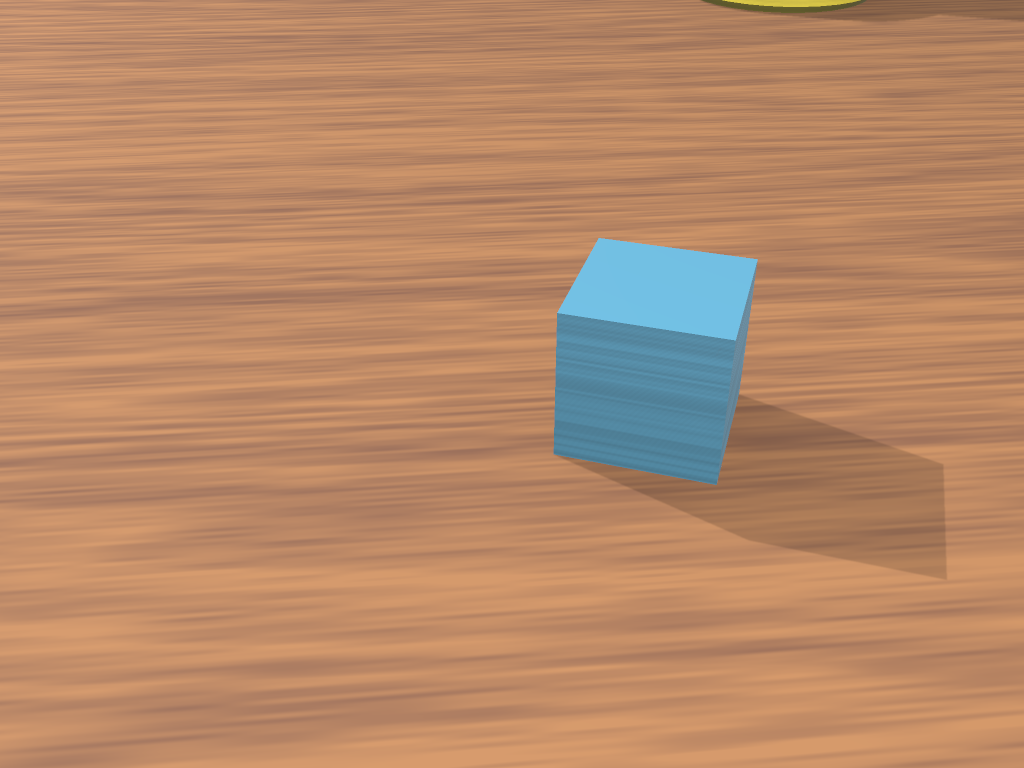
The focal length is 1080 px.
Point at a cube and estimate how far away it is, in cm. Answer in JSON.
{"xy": [652, 358], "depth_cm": 22.1}
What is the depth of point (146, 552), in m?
0.215
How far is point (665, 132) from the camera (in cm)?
40.8
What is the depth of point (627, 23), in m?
0.531
